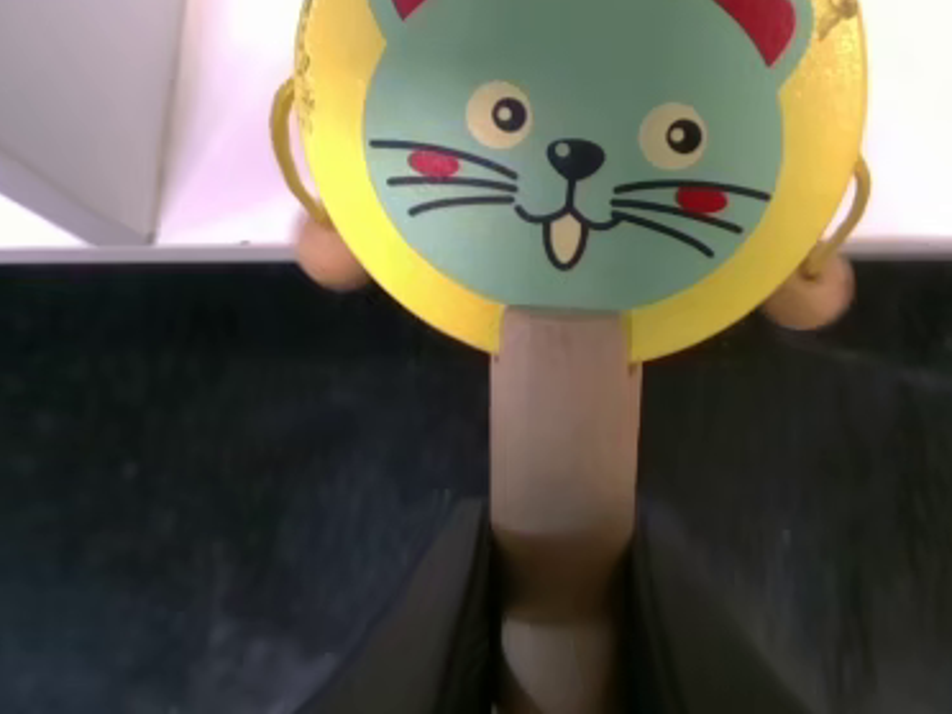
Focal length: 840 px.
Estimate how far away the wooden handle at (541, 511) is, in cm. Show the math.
Real size ≈ 1.4 cm
Endpoints: (492, 511), (633, 511)
Size in the image = 633 − 492 = 141 px
Distance = focal length × real size / size in the image = 840 × 1.4 / 141 = 8.3 cm
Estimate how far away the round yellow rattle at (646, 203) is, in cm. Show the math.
Real size ≈ 4.7 cm
Endpoints: (413, 311), (864, 103)
Size in the image = √((864 − 413)² + (311 − 103)²) = 497 px
Distance = focal length × real size / size in the image = 840 × 4.7 / 497 = 7.9 cm
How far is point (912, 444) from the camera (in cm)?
26.8
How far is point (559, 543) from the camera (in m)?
0.080
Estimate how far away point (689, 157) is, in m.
0.074
